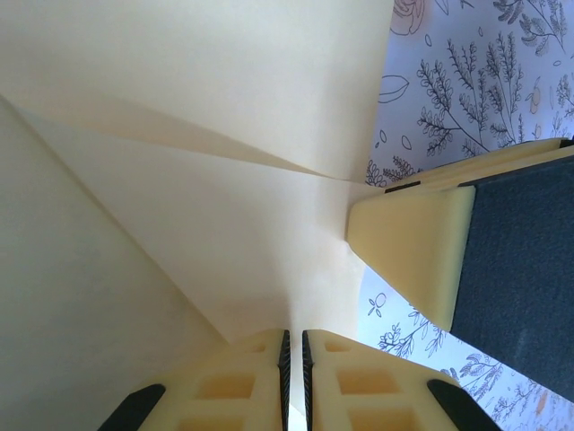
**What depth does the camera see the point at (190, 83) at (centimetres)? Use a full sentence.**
The depth at the point at (190, 83) is 7.6 centimetres.

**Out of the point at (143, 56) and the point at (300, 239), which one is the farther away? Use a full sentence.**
Of the point at (143, 56) and the point at (300, 239), the camera is farther from the point at (300, 239).

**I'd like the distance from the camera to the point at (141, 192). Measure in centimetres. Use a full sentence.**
The camera's distance to the point at (141, 192) comes out to 7.3 centimetres.

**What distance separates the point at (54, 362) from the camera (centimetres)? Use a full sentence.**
In camera coordinates, the point at (54, 362) has a depth of 6.9 centimetres.

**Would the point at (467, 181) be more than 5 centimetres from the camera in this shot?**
Yes.

